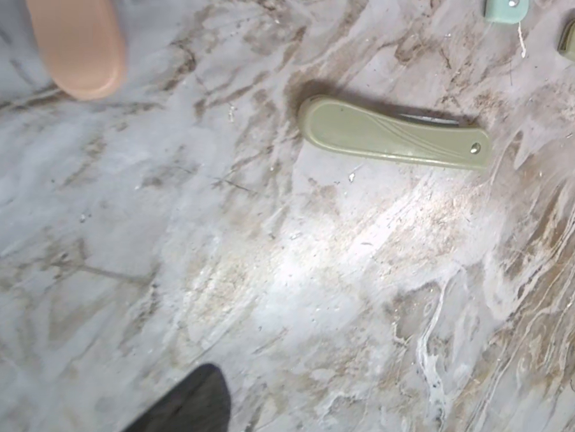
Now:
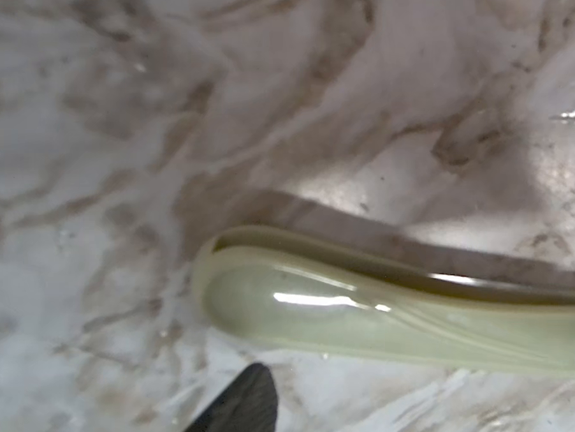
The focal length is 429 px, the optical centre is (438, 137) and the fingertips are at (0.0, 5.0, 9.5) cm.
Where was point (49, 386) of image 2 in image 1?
[206, 212]
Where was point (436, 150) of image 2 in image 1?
[396, 55]
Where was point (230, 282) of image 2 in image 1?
[315, 119]
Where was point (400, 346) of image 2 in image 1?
[391, 151]
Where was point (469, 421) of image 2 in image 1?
[426, 223]
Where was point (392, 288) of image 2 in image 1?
[385, 119]
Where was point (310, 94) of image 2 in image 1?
[344, 31]
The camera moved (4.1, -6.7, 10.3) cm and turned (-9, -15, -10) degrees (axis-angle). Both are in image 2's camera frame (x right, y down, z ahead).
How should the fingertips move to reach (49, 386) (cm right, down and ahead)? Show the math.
Same point in image 1: (206, 212)
Lens distortion: small
With the camera's turn undone = (206, 212) rotated by (9, 15, 10) degrees = (334, 112)
Parallax in x = 334 - 49 = 285 px
Pixels from centre = 334 - 438 = -104 px
Depth = (focal length * move right - pixels from centre * move ahead) / parallax = (429 * 4.1 - (-104) * 10.3) / 285 = (1758.9 - (-1071.2)) / 285 = 2830.1 / 285 = 9.9 cm
Right of the camera ≈ -9.0 cm
Down from the camera ≈ 5.4 cm
Offset = (right, down, depth) - fingertips = (-9.0, 5.4, 9.9) - (0.0, 5.0, 9.5) = (-9.0, 0.4, 0.4) cm
Between the fingers? no
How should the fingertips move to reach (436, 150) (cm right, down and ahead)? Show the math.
Same point in image 1: (396, 55)
Lens distortion: small, but non-square pixels can throw off triangulation
Estimated depth ≈ 8.5 cm
Right of the camera = (x - centre x) * depth / focal length = (436 - 438) * 8.5 / 429 = 0.0 cm
Down from the camera = (y - centre y) * depth / focal length = (150 - 137) * 8.5 / 429 = 0.3 cm
Offset = (right, down, depth) - fingertips = (0.0, 0.3, 8.5) - (0.0, 5.0, 9.5) = (0.0, -4.7, -1.0) cm
Between the fingers? no
